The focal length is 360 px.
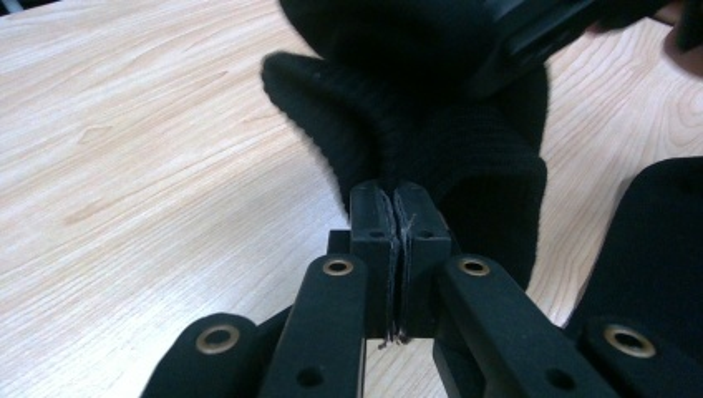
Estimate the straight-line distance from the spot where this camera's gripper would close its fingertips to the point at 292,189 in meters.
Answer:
0.113

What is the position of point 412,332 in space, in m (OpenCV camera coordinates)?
(0.013, 0.030, 0.080)

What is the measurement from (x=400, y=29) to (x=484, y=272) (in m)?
0.072

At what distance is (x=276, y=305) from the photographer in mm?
174

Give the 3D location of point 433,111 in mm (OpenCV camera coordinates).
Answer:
(26, -28, 114)

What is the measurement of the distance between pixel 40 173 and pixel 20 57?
0.137 m

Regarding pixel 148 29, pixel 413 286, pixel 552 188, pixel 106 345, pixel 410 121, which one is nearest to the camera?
pixel 413 286

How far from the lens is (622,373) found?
5.0 centimetres

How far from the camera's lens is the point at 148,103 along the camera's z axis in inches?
10.05

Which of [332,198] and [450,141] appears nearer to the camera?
[450,141]

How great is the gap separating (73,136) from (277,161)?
135 mm

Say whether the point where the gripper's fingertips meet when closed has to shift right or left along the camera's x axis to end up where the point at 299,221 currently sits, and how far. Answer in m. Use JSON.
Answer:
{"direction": "left", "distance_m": 0.039}

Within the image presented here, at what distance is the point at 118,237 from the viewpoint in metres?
0.191

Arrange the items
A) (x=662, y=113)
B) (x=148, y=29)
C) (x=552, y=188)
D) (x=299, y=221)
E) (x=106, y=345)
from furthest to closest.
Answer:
(x=148, y=29) → (x=662, y=113) → (x=552, y=188) → (x=299, y=221) → (x=106, y=345)

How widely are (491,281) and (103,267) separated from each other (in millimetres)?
190

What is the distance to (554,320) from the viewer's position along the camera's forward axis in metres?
0.178

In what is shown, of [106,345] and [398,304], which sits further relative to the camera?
[106,345]

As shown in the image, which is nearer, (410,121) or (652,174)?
(410,121)

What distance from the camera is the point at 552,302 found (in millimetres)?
183

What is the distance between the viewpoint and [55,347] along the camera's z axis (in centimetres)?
15.7

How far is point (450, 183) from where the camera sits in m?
0.107

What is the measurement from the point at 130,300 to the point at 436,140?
16.0 centimetres

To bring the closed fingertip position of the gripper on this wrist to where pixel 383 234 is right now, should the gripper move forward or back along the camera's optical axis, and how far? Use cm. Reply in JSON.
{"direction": "back", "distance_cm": 3.6}

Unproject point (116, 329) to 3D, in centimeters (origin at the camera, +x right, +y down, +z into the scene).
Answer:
(-10.7, 5.9, 16.3)

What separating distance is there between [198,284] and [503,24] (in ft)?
0.552

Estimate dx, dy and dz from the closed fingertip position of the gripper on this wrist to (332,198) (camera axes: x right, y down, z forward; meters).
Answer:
(-0.021, -0.008, 0.101)

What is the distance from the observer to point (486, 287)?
0.066m
